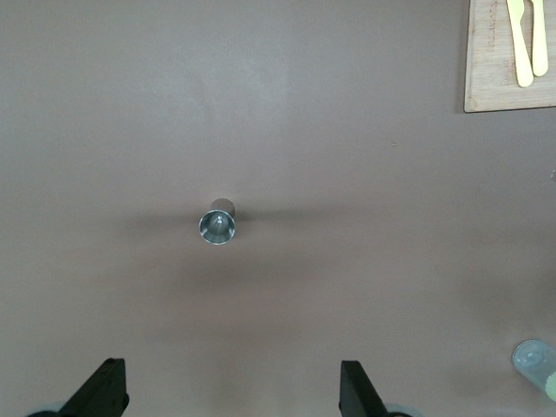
- The gripper must shift which way to line up with the metal jigger near (218, 226), left or right?
Options: right | left
- left
- How far to go forward till I'm level with the metal jigger near (218, 226)?
Options: 12.5 centimeters | 21.0 centimeters | 59.3 centimeters | 35.3 centimeters
- 35.3 centimeters
